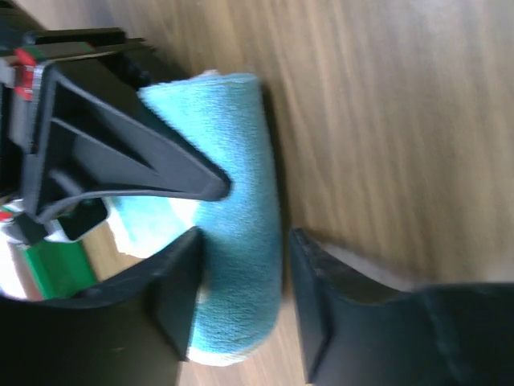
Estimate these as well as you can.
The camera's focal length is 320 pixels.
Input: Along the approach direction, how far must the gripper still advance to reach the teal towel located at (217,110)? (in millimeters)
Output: 23
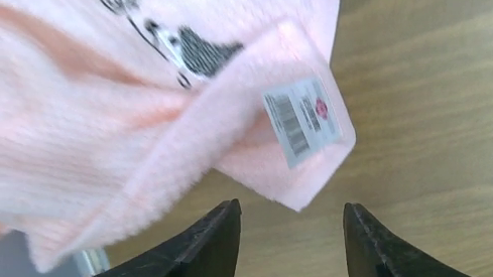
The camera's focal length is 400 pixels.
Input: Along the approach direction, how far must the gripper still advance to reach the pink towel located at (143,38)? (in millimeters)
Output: 84
